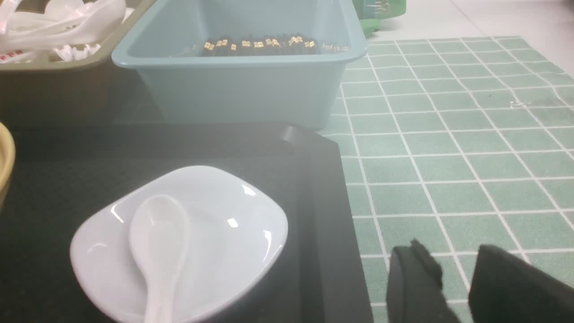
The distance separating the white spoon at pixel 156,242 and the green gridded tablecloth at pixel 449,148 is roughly 259 mm.
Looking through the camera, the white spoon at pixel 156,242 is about 277 mm away.
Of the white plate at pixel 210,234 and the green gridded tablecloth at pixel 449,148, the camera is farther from the green gridded tablecloth.
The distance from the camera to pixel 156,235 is 282 mm.
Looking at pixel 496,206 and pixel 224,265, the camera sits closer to pixel 224,265.
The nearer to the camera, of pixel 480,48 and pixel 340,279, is pixel 340,279.
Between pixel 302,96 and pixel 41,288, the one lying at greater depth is pixel 302,96.
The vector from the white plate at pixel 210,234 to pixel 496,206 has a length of 213 mm.
